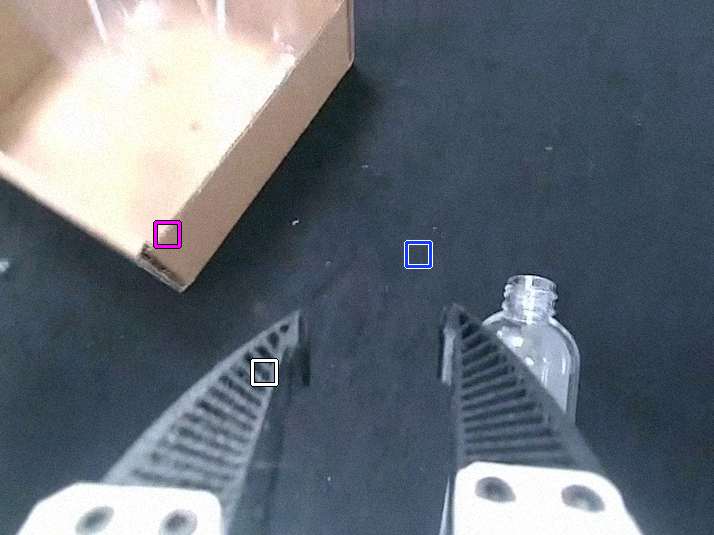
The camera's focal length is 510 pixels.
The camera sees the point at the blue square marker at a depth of 24.0 cm.
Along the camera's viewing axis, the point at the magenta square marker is 19.7 cm out.
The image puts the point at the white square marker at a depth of 10.8 cm.
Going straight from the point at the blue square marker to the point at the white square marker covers 14.4 cm.
